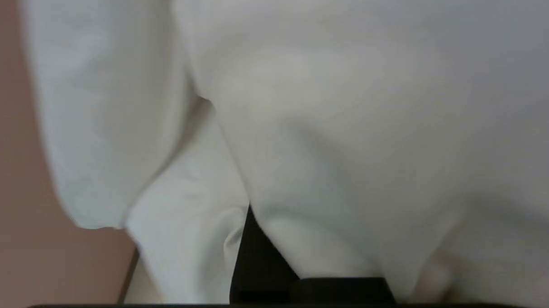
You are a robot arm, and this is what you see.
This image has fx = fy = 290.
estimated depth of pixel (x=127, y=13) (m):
0.180
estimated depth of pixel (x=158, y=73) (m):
0.223
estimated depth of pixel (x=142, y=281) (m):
1.515
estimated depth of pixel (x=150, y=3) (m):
0.174
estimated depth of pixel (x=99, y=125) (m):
0.273
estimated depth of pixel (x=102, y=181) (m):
0.367
